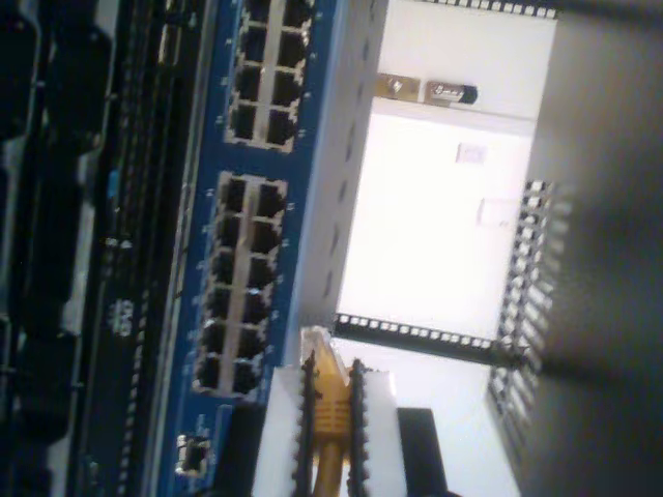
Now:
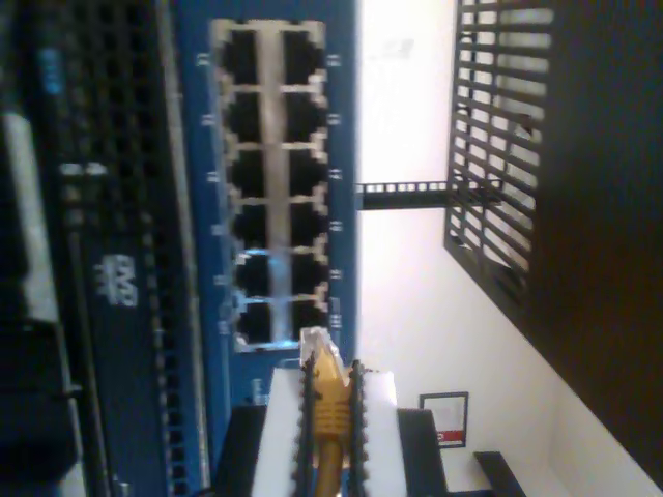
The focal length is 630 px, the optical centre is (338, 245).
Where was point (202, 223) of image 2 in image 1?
[187, 293]
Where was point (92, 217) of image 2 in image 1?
[116, 273]
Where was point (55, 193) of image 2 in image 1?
[99, 255]
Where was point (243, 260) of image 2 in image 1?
[209, 325]
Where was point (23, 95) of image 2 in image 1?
[96, 194]
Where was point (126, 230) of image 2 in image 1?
[135, 286]
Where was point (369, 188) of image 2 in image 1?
[445, 338]
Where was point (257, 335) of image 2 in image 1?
[208, 382]
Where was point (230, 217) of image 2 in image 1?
[206, 294]
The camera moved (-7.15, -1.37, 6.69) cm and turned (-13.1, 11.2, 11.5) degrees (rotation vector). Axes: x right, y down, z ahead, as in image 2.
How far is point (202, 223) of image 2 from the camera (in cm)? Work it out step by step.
Match in image 1: (187, 293)
Lens distortion: small
Without the rotation = (187, 293) rotated by (13.1, -11.2, -11.5) degrees = (47, 192)
Disparity in x = 47 - 202 = -155 px
Pixels from centre = 47 - 338 = -291 px
Depth = (focal length × move right - pixels from centre × move ahead) / disparity = (630 × (-7.15) - (-291) × 6.69) / (-155) = (-4504.5 - (-1946.79)) / (-155) = -2557.71 / (-155) = 16.5 cm
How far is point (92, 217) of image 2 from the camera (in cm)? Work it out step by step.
Match in image 1: (116, 273)
Lens distortion: small
Without the rotation = (116, 273) rotated by (13.1, -11.2, -11.5) degrees = (-41, 186)
Disparity in x = -41 - 92 = -133 px
Pixels from centre = -41 - 338 = -379 px
Depth = (focal length × move right - pixels from centre × move ahead) / disparity = (630 × (-7.15) - (-379) × 6.69) / (-133) = (-4504.5 - (-2535.51)) / (-133) = -1968.99 / (-133) = 14.8 cm
